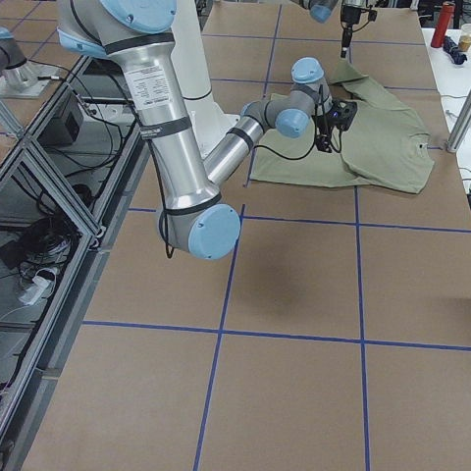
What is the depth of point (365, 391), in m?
0.932
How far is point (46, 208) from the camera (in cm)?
213.3
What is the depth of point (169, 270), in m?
1.134
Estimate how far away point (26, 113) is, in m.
1.615
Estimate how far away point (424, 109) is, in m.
1.597
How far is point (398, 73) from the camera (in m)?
1.777
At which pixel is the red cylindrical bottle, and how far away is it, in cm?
(444, 23), 196.9 cm
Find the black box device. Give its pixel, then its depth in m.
(73, 126), 2.504 m
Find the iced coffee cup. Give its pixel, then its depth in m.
(468, 32), 2.018 m
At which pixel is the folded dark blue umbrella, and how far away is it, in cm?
(449, 46), 203.4 cm
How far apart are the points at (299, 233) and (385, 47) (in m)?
1.263
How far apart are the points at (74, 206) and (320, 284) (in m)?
1.510
